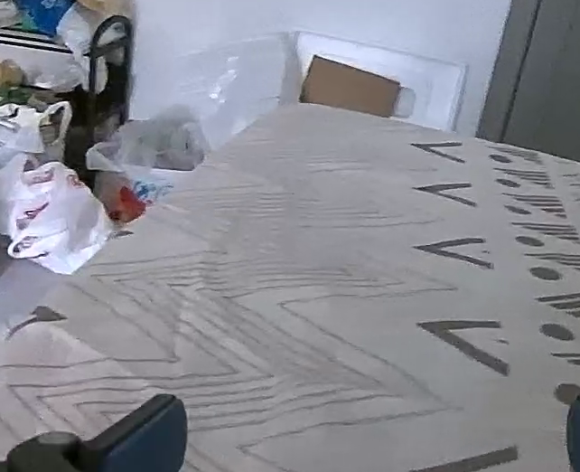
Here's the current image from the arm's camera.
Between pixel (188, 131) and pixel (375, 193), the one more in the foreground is pixel (375, 193).
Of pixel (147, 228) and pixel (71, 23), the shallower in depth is pixel (147, 228).
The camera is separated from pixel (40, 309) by 28.0 cm.
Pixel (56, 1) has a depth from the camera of 164.0 cm.
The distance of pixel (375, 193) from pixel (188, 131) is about 136.6 cm.
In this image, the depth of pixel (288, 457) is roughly 23.0 cm.
